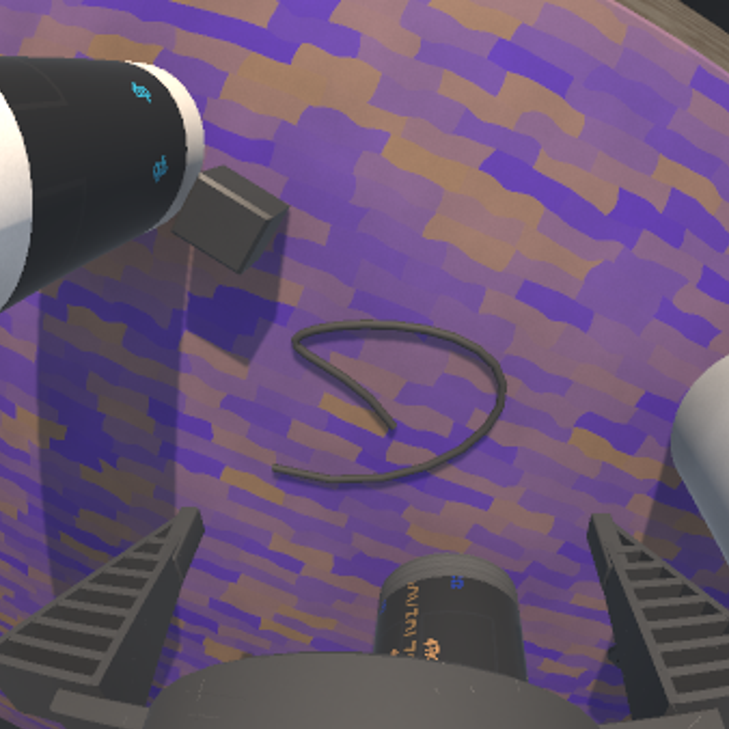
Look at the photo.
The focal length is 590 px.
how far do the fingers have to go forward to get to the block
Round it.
about 2 inches
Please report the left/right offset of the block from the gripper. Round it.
left 2 inches
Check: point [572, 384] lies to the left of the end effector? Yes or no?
no
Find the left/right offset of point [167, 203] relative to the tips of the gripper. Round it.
left 3 inches
